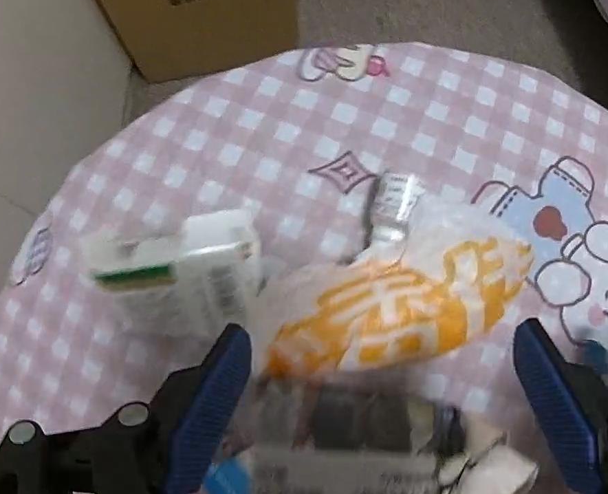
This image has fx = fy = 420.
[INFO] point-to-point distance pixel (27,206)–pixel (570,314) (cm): 71.8
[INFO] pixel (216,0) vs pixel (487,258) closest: pixel (487,258)
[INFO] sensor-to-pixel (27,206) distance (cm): 58.1
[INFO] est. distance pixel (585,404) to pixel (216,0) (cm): 97.9
